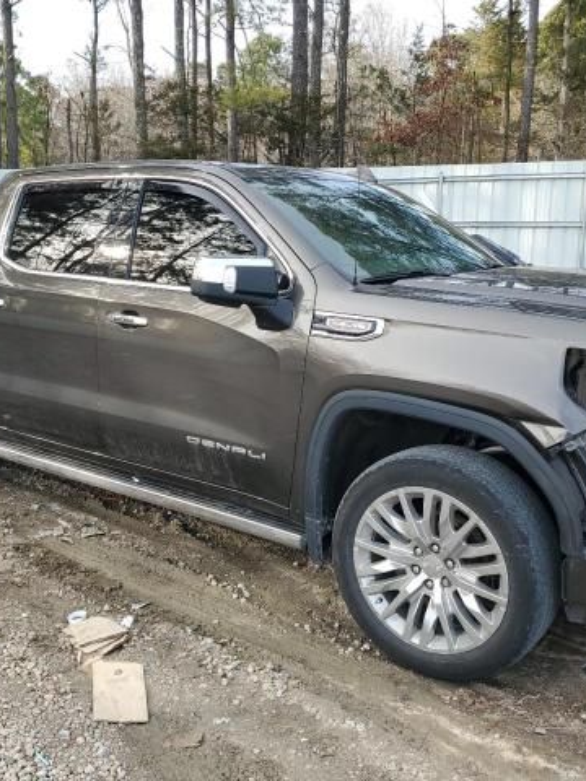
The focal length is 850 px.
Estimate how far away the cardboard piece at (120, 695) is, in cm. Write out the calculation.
Edges: (120, 660), (120, 724)
True size ≈ 22.8 cm
Apparent size = 724 − 660 = 64 px
Distance = focal length × true size / apparent size = 850 × 22.8 / 64 = 302.8 cm
